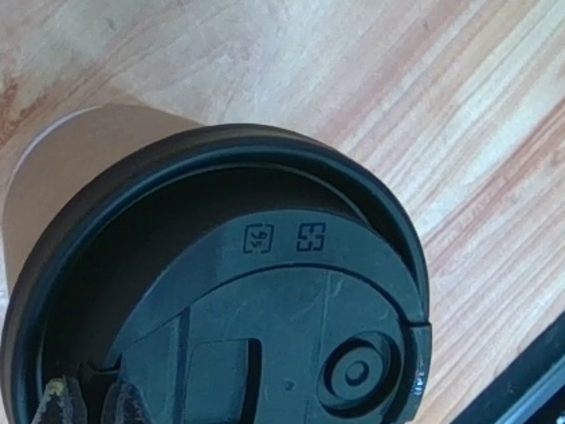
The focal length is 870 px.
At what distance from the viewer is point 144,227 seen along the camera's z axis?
15.1 cm

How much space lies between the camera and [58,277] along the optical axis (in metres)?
0.150

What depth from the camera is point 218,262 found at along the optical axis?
0.491ft

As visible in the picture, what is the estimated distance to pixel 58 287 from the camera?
0.151 meters

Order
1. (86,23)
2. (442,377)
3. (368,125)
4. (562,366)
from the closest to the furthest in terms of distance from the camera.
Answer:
(86,23), (368,125), (442,377), (562,366)

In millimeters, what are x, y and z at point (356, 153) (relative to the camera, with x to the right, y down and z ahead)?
(21, -18, 284)

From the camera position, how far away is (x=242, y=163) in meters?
0.164

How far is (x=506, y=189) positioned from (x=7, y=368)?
0.676ft

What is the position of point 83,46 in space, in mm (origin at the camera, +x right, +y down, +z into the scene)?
(-54, -45, 235)

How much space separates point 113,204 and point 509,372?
0.769 ft

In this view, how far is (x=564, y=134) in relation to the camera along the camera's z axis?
1.038ft

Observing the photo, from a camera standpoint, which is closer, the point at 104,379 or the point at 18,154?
the point at 104,379

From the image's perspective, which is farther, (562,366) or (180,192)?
(562,366)

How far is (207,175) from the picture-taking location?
0.159m

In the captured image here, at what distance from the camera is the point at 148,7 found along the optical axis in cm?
24.0

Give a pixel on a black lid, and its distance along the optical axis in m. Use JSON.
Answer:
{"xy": [239, 346], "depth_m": 0.158}

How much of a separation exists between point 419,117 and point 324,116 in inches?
1.30
